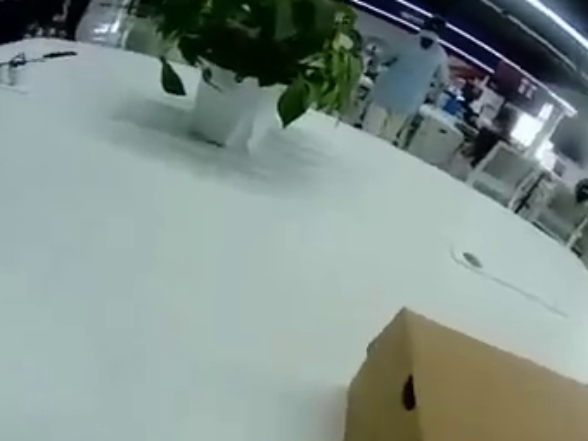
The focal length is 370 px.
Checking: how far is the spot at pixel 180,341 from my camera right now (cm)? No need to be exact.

25cm

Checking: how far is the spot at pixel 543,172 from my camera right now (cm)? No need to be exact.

298cm

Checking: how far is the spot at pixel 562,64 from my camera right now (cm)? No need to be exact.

396cm

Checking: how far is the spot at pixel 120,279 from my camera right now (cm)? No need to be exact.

28cm

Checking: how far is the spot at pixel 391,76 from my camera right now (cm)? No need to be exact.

259cm

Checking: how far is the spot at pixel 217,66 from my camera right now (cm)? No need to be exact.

50cm

